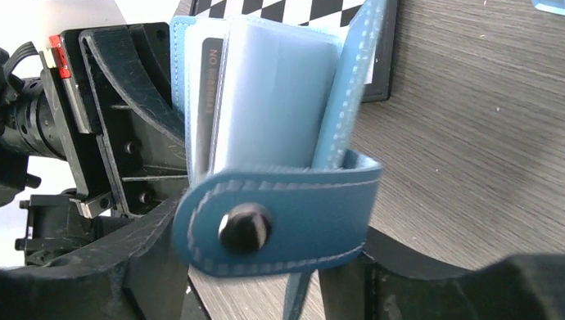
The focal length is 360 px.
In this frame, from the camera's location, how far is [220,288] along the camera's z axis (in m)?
0.366

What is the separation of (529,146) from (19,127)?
0.310 metres

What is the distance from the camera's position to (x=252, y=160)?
83mm

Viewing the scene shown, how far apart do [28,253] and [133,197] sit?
27.0 centimetres

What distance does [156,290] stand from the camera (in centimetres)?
9.2

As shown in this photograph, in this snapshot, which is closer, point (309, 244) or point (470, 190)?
point (309, 244)

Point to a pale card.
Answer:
[204,101]

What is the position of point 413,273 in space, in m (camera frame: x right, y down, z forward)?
(0.024, 0.021, 0.065)

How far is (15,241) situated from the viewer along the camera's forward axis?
35.8cm

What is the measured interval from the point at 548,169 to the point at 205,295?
0.324 meters

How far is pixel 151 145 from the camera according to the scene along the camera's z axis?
185mm

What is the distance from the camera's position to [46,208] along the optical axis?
1.270ft

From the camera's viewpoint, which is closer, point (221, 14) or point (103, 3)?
point (103, 3)

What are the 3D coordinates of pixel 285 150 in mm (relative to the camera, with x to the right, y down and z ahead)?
(1, -2, 84)

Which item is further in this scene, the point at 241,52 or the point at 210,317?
the point at 210,317

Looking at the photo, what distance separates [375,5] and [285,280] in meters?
0.277

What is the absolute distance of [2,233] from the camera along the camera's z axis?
0.354 meters

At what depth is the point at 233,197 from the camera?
0.065m
